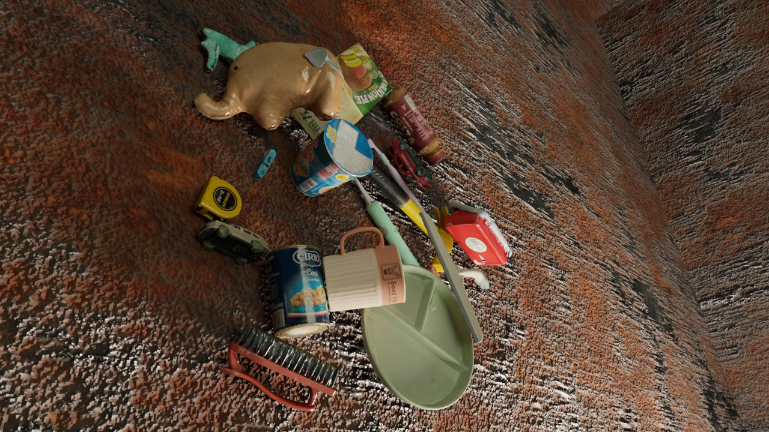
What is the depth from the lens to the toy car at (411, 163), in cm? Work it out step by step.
Edges: (393, 140), (430, 187)
True size across the line of sight ~ 11.6 cm
Size in the image = sqrt((430 - 393)**2 + (187 - 140)**2) = 60 px
Focal length ~ 550 px
Depth = focal length * true size / size in the image = 550 * 11.6 / 60 = 106.3 cm
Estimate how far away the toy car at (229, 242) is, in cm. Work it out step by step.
Edges: (203, 228), (264, 256)
True size across the line of sight ~ 8.9 cm
Size in the image = sqrt((264 - 203)**2 + (256 - 228)**2) = 67 px
Depth = focal length * true size / size in the image = 550 * 8.9 / 67 = 73.1 cm
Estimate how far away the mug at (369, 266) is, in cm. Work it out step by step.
Edges: (363, 226), (363, 308)
True size across the line of sight ~ 11.6 cm
Size in the image = 308 - 226 = 82 px
Depth = focal length * true size / size in the image = 550 * 11.6 / 82 = 77.8 cm
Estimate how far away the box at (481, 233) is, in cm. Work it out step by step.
Edges: (450, 201), (503, 265)
True size across the line of sight ~ 16.4 cm
Size in the image = sqrt((503 - 450)**2 + (265 - 201)**2) = 83 px
Depth = focal length * true size / size in the image = 550 * 16.4 / 83 = 108.7 cm
